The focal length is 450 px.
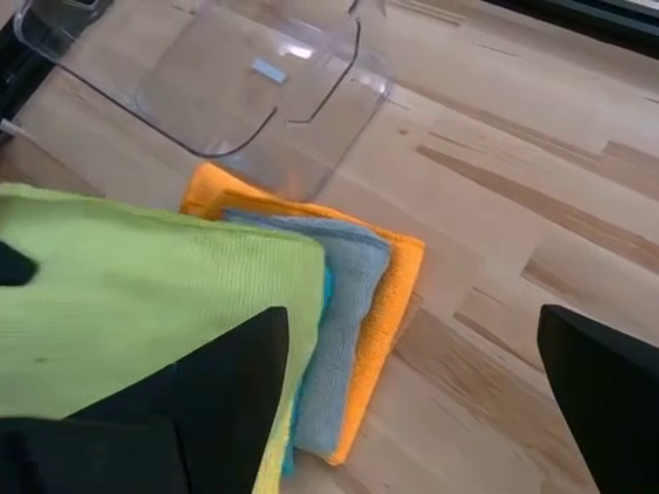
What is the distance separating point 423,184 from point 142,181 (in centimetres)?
25.1

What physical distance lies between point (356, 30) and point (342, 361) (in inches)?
11.05

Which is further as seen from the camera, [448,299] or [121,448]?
[448,299]

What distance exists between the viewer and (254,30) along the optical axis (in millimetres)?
420

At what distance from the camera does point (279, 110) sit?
38.5cm

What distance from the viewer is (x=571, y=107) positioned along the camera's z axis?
0.300 metres

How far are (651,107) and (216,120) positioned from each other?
34.2 centimetres

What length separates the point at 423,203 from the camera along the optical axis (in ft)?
1.044

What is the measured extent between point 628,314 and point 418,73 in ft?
0.765

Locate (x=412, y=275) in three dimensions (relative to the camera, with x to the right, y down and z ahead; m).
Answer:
(0.056, 0.019, 0.292)

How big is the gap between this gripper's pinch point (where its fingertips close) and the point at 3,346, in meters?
0.157

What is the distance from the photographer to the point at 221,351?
0.081m

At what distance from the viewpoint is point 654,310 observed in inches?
9.80

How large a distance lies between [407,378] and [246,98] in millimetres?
274

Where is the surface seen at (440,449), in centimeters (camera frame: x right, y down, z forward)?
(6.9, 12.6, 26.9)

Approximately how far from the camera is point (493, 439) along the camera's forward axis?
260mm

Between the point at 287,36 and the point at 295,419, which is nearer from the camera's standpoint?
the point at 295,419

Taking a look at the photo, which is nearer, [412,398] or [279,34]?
[412,398]

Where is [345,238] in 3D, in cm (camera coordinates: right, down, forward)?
(1.1, -0.6, 28.1)

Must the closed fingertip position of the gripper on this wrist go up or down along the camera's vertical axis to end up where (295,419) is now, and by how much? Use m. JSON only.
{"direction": "down", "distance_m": 0.086}

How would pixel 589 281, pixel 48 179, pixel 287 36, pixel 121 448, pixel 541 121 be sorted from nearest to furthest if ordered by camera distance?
pixel 121 448
pixel 589 281
pixel 541 121
pixel 287 36
pixel 48 179

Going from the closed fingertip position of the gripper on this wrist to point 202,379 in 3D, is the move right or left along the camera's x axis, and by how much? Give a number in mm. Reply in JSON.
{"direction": "left", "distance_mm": 41}

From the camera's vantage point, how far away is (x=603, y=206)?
0.903 feet

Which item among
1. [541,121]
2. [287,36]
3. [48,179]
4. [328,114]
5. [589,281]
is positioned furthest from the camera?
[48,179]

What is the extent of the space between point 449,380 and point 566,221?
13.0 cm

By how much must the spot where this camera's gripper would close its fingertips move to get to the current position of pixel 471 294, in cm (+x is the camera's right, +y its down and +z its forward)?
(7.3, 1.3, 18.1)

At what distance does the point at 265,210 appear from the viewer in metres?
0.328
